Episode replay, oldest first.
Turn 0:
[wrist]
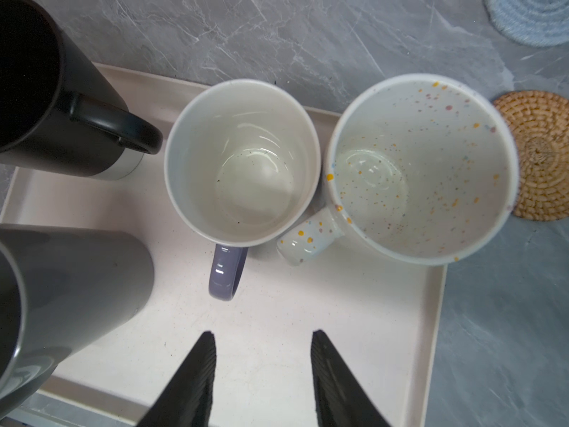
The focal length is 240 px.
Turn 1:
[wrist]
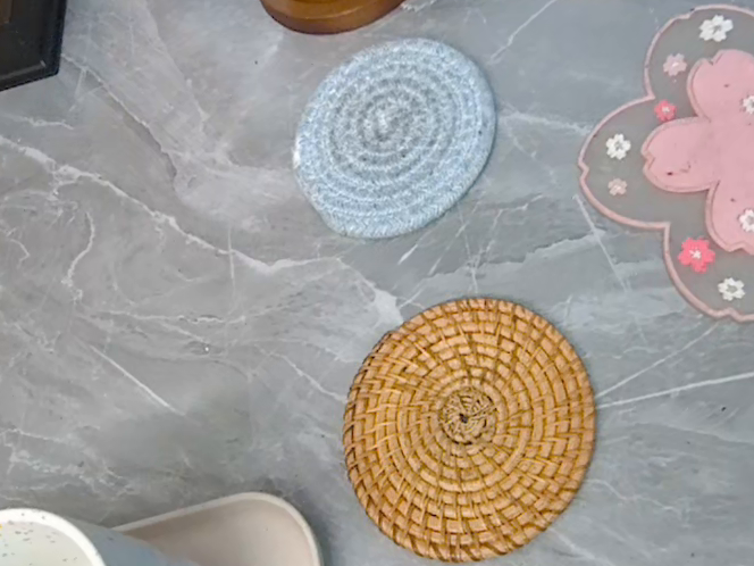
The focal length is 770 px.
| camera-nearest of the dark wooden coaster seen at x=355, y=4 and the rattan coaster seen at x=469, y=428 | rattan coaster |
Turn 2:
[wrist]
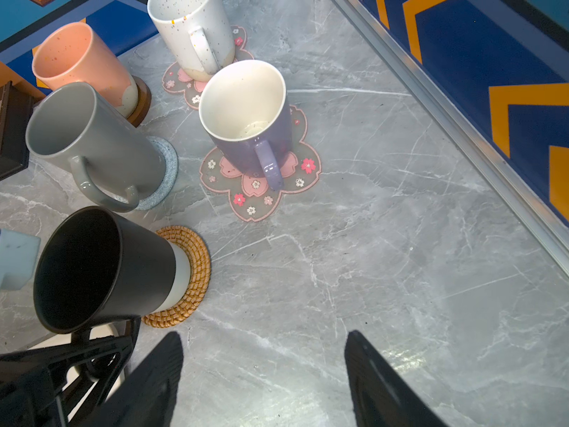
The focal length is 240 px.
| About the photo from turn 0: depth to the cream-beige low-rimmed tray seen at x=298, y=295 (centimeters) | 20.4 |
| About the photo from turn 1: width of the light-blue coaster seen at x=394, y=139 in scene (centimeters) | 10.5 |
